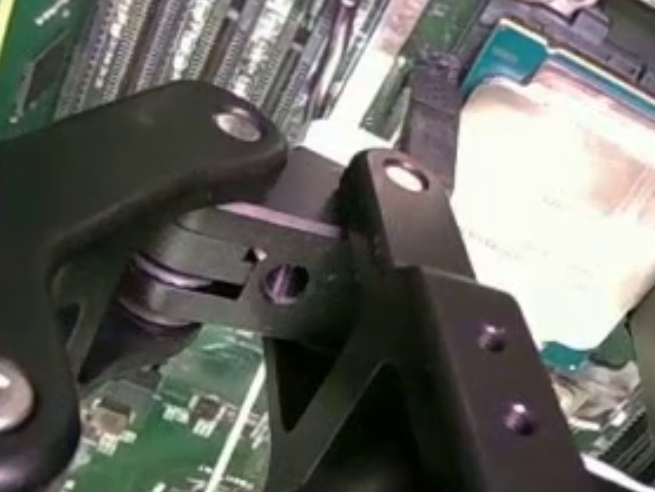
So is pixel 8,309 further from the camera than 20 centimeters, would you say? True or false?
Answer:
False.
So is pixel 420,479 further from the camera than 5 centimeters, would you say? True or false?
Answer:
True.
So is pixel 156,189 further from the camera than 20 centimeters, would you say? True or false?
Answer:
False.
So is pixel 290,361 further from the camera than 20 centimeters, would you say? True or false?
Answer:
False.
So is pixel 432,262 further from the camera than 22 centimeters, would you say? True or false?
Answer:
False.
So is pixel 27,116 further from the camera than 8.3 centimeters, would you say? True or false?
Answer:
True.
